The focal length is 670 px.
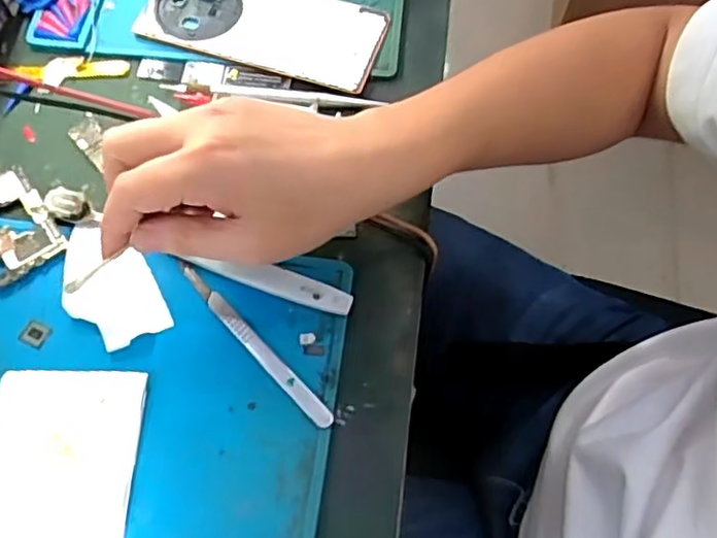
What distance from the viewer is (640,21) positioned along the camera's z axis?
1.336 feet

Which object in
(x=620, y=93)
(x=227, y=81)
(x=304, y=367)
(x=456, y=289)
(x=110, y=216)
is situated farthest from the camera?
(x=456, y=289)

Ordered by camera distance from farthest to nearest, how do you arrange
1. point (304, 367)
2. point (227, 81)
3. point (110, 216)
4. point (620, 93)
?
point (227, 81) → point (620, 93) → point (304, 367) → point (110, 216)

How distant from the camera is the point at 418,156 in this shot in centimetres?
32.8

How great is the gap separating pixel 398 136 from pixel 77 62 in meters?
0.242

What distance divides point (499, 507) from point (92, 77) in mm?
424

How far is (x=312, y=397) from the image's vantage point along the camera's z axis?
0.346m

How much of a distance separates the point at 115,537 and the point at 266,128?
20.5 centimetres

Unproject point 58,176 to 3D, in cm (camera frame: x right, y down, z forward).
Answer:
(-18.3, -5.6, 40.9)

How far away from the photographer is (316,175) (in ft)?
0.984

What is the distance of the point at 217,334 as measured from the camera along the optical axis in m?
0.363

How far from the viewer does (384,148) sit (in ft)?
1.051

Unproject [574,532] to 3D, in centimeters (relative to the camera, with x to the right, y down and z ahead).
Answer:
(12.5, 15.2, 38.7)

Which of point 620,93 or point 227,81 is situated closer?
point 620,93

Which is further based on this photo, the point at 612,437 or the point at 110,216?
the point at 612,437

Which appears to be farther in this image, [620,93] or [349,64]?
[349,64]

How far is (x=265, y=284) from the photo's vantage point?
0.369m

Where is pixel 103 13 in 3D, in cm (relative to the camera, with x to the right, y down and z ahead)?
(-17.3, -17.3, 45.4)

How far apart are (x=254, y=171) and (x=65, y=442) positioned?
0.168 m

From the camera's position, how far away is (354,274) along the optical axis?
0.379 metres

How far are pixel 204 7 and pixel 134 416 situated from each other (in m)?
0.283

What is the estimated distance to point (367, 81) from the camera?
43.8 centimetres

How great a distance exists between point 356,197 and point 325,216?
1.8cm
